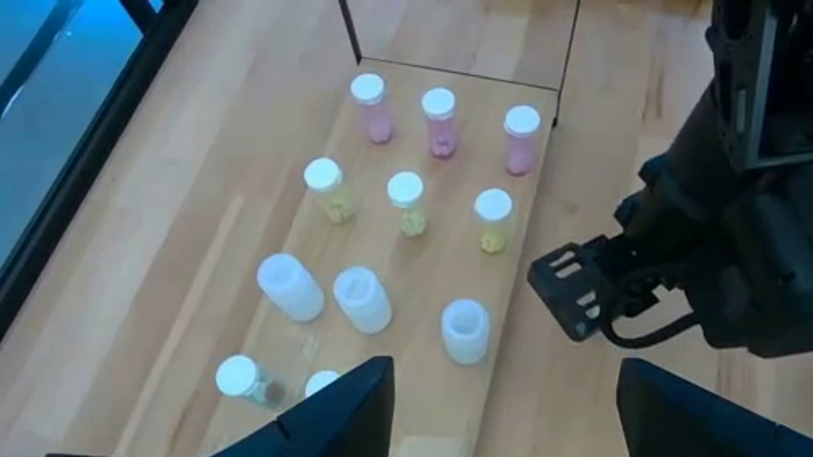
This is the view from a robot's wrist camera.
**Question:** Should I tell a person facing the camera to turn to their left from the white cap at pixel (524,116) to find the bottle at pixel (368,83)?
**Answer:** No.

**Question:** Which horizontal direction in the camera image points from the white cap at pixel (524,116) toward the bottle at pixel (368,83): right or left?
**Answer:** Left.

